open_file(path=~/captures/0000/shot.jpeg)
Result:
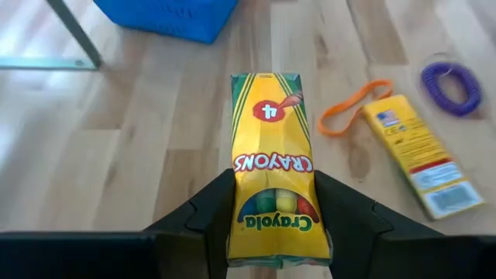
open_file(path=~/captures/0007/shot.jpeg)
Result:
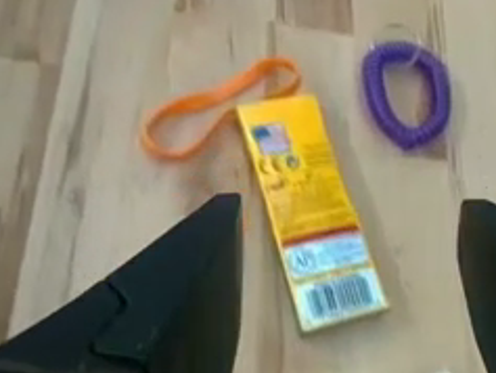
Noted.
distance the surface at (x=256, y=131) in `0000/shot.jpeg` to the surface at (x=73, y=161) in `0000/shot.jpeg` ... 18 cm
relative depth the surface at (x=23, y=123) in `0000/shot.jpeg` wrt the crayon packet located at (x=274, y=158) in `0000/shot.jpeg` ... 13 cm
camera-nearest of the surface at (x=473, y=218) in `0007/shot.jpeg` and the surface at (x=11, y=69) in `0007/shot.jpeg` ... the surface at (x=473, y=218) in `0007/shot.jpeg`
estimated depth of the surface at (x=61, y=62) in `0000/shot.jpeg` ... 27 cm
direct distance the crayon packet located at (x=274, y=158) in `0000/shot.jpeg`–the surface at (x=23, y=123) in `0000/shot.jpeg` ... 26 cm
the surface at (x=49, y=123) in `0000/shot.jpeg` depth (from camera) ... 23 cm
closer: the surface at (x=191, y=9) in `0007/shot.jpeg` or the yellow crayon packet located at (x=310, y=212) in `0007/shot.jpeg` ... the yellow crayon packet located at (x=310, y=212) in `0007/shot.jpeg`
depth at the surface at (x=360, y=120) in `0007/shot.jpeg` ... 31 cm
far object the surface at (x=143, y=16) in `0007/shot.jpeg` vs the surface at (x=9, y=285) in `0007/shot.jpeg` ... the surface at (x=143, y=16) in `0007/shot.jpeg`
